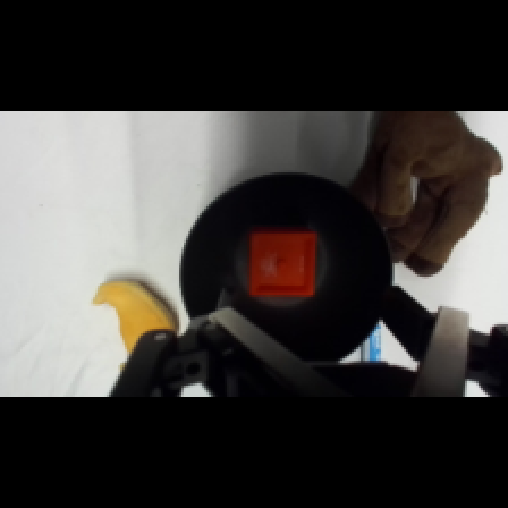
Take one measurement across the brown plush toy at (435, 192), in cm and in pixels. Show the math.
Physical size ~ 10.3 cm
Edges: (366, 158), (478, 214)
Size in pixels = sqrt((478 - 366)**2 + (214 - 158)**2) = 125 px
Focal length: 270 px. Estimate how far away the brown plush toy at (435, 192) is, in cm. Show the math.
Distance = focal length * physical size / size in pixels = 270 * 10.3 / 125 = 22.2 cm
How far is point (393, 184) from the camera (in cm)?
23.5
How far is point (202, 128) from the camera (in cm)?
25.9
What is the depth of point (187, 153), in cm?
26.4
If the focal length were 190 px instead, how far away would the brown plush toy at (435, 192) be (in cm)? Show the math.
Distance = focal length * physical size / size in pixels = 190 * 10.3 / 125 = 15.7 cm
